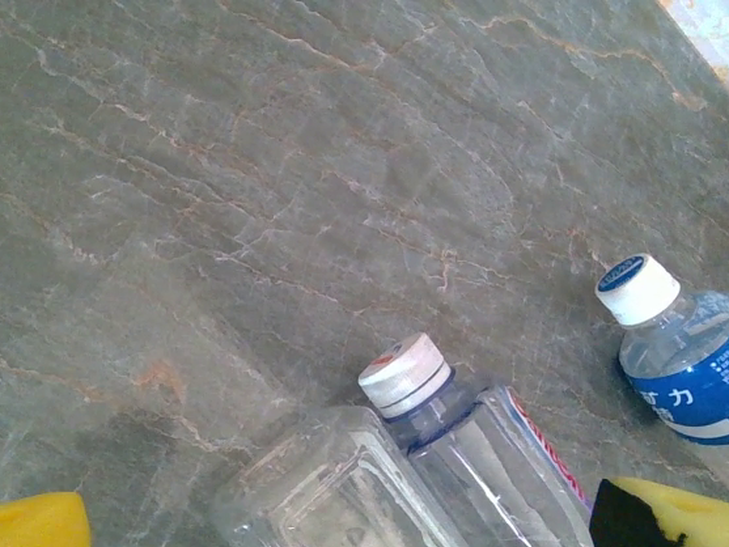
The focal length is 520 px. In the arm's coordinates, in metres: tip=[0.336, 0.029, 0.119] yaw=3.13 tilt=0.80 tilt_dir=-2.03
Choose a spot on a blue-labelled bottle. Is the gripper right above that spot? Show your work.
Blue-labelled bottle: at (687, 352)
Going straight down, the gripper lands at: (247, 483)
Gap right in the picture ≈ 0.196 m
Gap up in the picture ≈ 0.049 m
Picture right, in the arm's axes = (cos(yaw), sin(yaw)) = (cos(3.13), sin(3.13)) = (-1.000, 0.012)
Picture up, in the arm's axes = (-sin(yaw), cos(yaw)) = (-0.012, -1.000)
Move = gap right × picture right + gap up × picture up = 0.196 × (-1.000, 0.012) + 0.049 × (-0.012, -1.000) = (-0.197, -0.047) m
New position = tip + move = (0.336, 0.029) + (-0.197, -0.047) = (0.139, -0.018) m
Length of the move = √((-0.197)² + (-0.047)²) = 0.203 m
Lined up (within 0.02 m)? 0.203 ≥ 0.02, so no
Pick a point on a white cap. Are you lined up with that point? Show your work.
White cap: at (411, 369)
Going straight down, the gripper lands at: (247, 483)
Gap right in the picture ≈ 0.058 m
Gap up in the picture ≈ 0.037 m
Picture right, in the arm's axes = (cos(yaw), sin(yaw)) = (cos(3.13), sin(3.13)) = (-1.000, 0.012)
Picture up, in the arm's axes = (-sin(yaw), cos(yaw)) = (-0.012, -1.000)
Move = gap right × picture right + gap up × picture up = 0.058 × (-1.000, 0.012) + 0.037 × (-0.012, -1.000) = (-0.058, -0.036) m
New position = tip + move = (0.336, 0.029) + (-0.058, -0.036) = (0.278, -0.007) m
Length of the move = √((-0.058)² + (-0.036)²) = 0.068 m
Lined up (within 0.02 m)? 0.068 ≥ 0.02, so no
